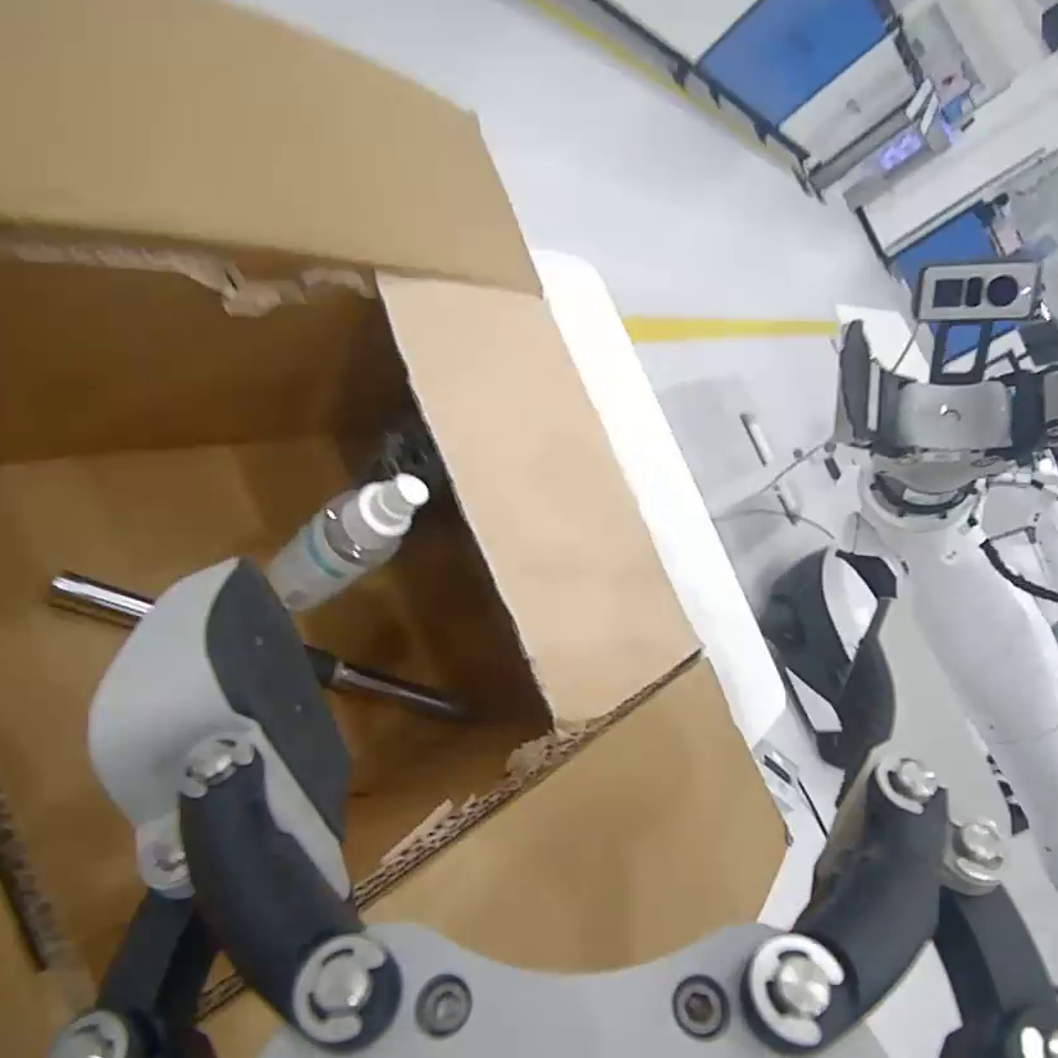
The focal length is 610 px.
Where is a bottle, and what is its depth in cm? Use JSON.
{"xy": [358, 530], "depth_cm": 28.0}
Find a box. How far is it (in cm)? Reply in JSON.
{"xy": [118, 263], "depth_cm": 19.4}
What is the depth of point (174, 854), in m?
0.083
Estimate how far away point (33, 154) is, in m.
0.178
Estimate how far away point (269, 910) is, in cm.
6.8
